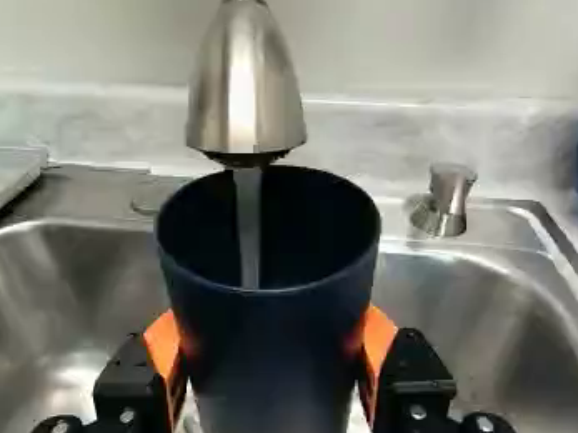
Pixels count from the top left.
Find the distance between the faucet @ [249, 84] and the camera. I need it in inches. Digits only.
6.3
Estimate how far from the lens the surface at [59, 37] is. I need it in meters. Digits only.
0.451
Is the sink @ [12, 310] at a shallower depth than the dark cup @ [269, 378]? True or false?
false
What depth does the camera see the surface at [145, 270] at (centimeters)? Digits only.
41.3
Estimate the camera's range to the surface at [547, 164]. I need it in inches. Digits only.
17.8
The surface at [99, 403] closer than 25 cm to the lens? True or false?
true
